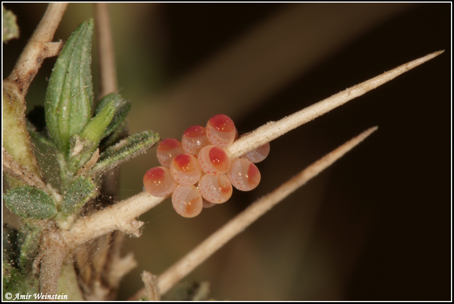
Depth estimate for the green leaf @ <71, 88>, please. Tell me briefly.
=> The camera is separated from the green leaf @ <71, 88> by 1.3 centimeters.
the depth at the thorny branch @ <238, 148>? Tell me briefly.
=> The thorny branch @ <238, 148> has a depth from the camera of 1.3 centimeters.
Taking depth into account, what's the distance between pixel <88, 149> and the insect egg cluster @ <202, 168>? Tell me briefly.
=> As the crow flies, pixel <88, 149> to the insect egg cluster @ <202, 168> is 0.3 centimeters.
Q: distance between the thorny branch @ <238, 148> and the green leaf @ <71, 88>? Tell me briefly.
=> The thorny branch @ <238, 148> and the green leaf @ <71, 88> sit about 0.5 centimeters from each other.
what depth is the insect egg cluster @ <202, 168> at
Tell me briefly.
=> The insect egg cluster @ <202, 168> appears at a camera distance of 1.3 centimeters.
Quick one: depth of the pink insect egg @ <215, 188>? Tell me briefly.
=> The depth of the pink insect egg @ <215, 188> is 1.3 centimeters.
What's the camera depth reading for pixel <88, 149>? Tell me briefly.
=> In camera coordinates, pixel <88, 149> has a depth of 1.3 centimeters.
